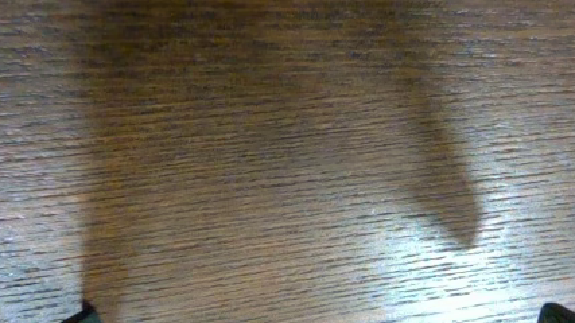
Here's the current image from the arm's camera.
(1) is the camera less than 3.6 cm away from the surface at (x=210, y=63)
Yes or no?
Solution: No.
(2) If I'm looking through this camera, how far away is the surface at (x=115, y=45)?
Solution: ~7.2 cm.
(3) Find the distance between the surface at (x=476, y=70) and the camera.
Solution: ~8.0 cm.
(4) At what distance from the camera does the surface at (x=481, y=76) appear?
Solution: ~8.0 cm.
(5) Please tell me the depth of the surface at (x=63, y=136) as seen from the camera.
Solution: ~7.8 cm.
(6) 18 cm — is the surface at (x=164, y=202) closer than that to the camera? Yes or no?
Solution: Yes.
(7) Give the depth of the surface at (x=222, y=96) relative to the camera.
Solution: ~7.7 cm.
